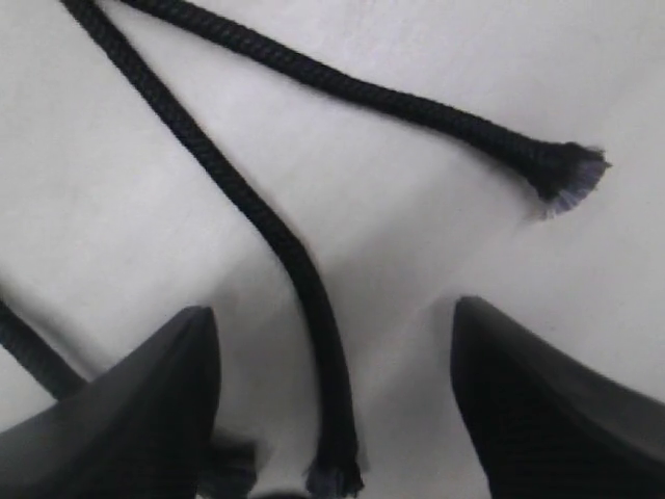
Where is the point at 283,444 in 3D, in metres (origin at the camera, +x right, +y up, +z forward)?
(-0.013, -0.058, 0.136)

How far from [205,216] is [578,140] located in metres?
0.10

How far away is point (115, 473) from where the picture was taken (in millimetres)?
67

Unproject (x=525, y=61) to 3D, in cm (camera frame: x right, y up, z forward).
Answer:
(4.8, 4.1, 12.8)

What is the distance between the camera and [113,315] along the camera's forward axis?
13.3 cm

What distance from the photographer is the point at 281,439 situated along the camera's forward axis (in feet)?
0.45

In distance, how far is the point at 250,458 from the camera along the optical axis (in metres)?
0.14

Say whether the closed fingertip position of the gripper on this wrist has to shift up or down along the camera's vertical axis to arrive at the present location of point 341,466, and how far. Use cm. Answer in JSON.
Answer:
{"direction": "down", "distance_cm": 3.0}

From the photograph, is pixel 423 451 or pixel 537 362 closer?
pixel 537 362

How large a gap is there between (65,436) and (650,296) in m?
0.14

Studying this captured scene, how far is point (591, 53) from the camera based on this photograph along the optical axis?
0.422 ft

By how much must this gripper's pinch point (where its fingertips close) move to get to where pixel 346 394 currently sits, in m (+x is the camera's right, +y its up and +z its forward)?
(0.002, -0.012, 0.013)

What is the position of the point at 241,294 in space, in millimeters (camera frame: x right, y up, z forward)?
(-23, -18, 133)

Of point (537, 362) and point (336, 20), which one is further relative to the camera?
point (336, 20)

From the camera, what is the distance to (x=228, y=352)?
134 millimetres

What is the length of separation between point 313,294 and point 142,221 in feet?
0.15

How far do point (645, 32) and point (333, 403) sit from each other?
122mm

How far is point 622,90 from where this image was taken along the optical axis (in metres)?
0.13

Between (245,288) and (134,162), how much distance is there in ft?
0.14

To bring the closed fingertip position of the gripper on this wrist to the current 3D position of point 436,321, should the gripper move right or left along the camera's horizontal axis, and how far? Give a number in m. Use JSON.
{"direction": "right", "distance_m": 0.026}

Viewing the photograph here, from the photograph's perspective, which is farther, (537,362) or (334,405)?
(334,405)

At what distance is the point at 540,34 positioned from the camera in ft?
0.42

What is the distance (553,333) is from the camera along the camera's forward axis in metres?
0.14

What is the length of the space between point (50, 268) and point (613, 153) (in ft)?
0.48

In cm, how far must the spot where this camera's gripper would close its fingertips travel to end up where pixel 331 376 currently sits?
1.4
